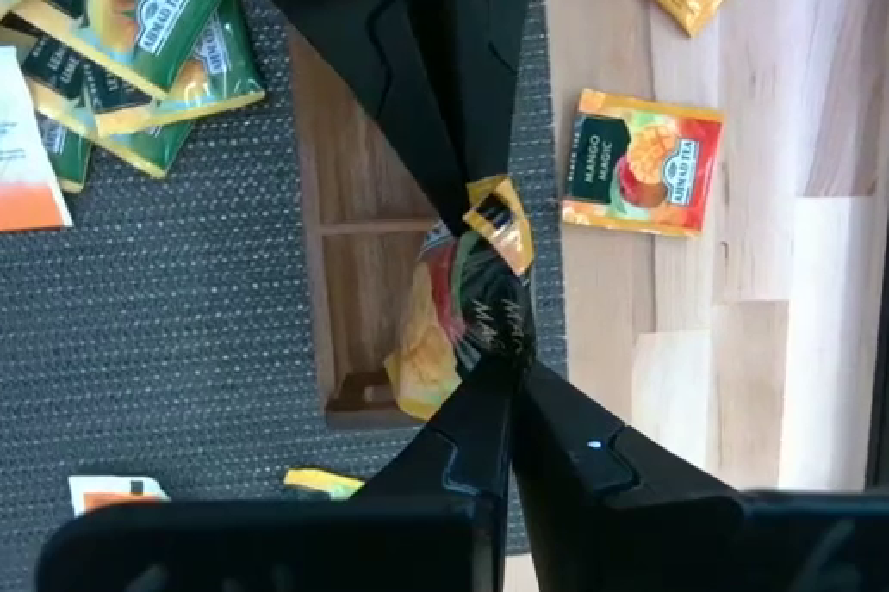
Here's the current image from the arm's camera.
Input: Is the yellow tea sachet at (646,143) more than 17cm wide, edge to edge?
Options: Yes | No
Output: No
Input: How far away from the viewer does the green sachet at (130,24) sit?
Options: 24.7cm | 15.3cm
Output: 24.7cm
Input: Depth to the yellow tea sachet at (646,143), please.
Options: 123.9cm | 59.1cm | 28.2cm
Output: 28.2cm
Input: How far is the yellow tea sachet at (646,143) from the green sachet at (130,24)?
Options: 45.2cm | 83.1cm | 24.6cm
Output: 24.6cm
